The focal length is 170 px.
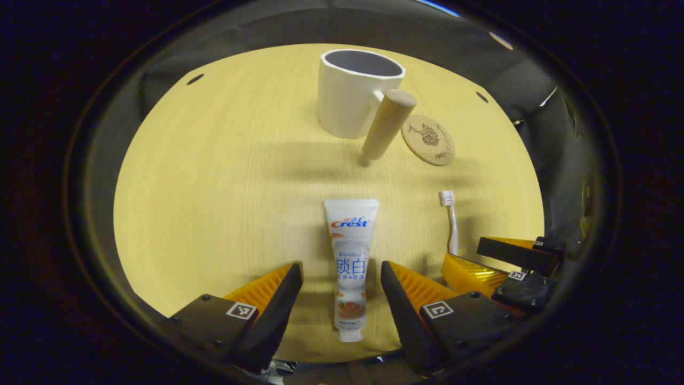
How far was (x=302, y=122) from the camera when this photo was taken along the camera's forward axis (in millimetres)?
193

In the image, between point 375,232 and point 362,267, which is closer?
point 362,267

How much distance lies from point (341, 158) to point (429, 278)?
0.646 feet

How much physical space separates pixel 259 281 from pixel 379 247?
12.1 cm

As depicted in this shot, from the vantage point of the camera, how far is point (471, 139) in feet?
0.798

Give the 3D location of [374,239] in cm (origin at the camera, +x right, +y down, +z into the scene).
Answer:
(3.4, 5.0, 17.1)

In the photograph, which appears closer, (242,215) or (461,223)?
(242,215)

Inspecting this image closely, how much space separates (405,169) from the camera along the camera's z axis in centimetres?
19.8

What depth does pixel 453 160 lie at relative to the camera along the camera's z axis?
0.218 metres

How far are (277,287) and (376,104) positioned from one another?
0.188 meters

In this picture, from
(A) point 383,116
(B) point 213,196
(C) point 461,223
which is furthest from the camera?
(C) point 461,223

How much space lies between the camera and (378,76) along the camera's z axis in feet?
0.346

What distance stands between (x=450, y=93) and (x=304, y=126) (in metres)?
0.377

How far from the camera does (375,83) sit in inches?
4.39

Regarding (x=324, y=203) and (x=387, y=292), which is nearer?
(x=387, y=292)

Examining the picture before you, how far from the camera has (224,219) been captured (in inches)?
5.93

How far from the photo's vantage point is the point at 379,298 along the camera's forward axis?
6.07 inches

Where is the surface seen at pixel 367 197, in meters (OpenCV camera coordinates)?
(0.027, 0.000, 0.181)

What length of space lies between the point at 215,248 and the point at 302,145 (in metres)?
0.165

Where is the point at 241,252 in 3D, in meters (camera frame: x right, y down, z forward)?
(-0.103, 0.064, 0.145)

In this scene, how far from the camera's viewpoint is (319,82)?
0.134 meters

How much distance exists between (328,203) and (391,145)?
0.395 feet

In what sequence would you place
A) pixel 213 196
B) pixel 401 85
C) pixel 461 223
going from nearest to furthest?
1. pixel 213 196
2. pixel 461 223
3. pixel 401 85
